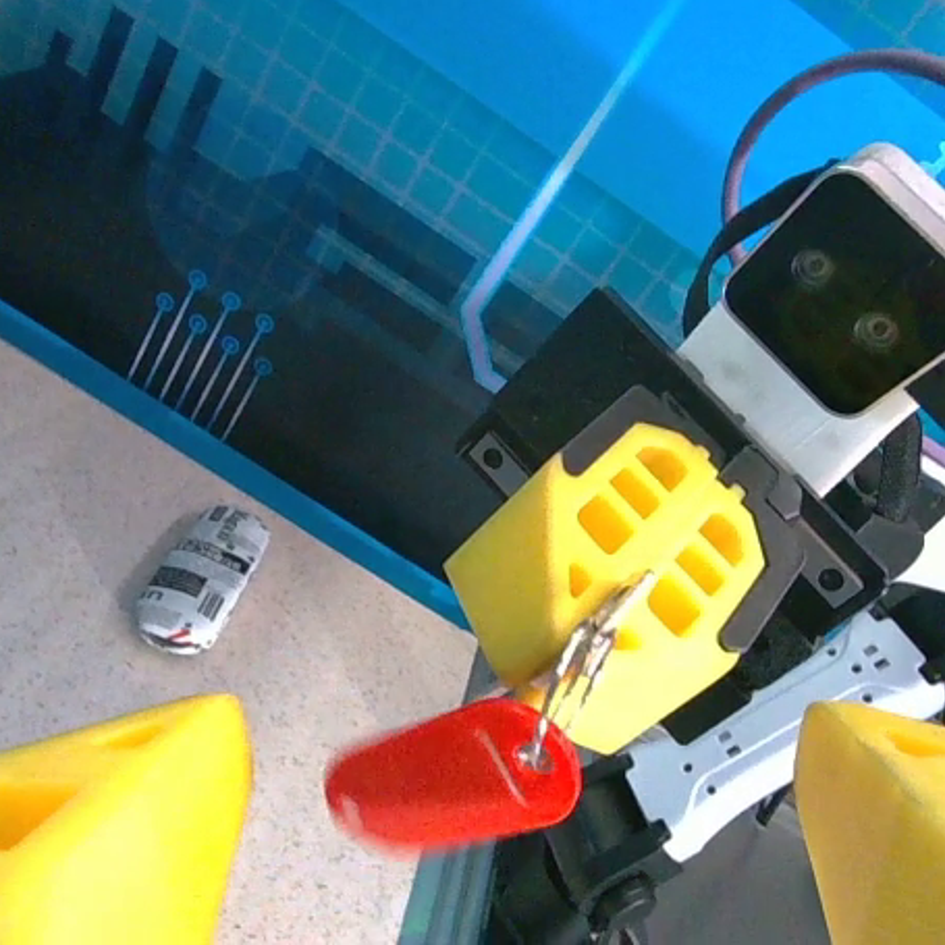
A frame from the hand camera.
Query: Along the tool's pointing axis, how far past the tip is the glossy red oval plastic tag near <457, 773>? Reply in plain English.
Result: In the pointing direction, the distance still to close between the jaws and the glossy red oval plastic tag near <457, 773> is 14 mm.
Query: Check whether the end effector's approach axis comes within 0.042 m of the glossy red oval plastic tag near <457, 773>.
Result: yep
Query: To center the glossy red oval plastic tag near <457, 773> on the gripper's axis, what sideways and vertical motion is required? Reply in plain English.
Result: Aligning the claw with the glossy red oval plastic tag near <457, 773> in the gripper's own frame takes 9 mm left and 22 mm down.
